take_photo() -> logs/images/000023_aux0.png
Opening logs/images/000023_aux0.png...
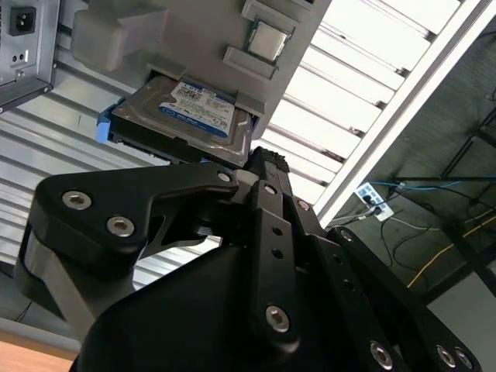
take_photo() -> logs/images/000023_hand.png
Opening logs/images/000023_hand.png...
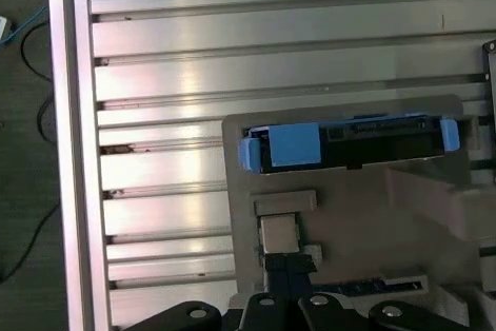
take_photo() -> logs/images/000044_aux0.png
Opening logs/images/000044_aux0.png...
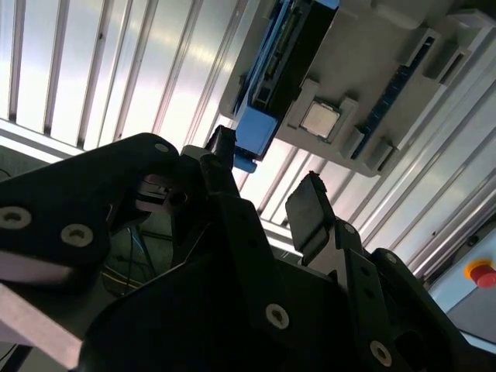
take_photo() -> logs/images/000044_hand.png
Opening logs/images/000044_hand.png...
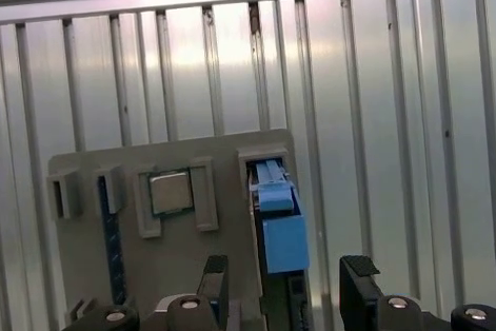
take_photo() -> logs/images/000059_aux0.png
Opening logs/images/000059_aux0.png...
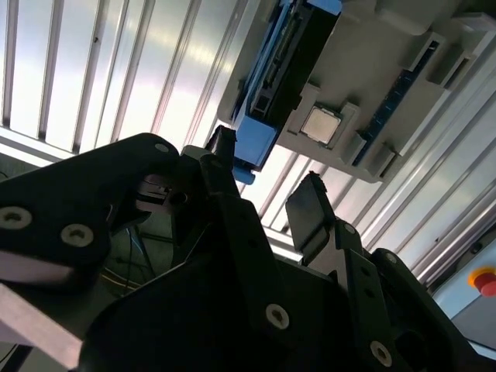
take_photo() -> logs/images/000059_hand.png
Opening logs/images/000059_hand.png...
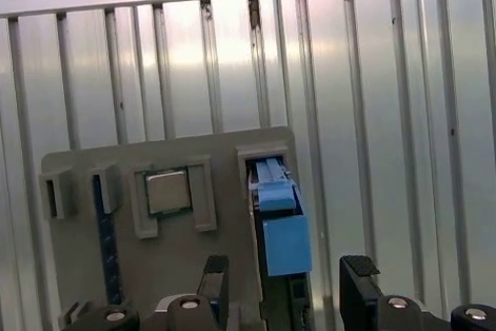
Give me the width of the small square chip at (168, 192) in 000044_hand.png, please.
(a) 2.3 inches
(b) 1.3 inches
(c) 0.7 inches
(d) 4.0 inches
b
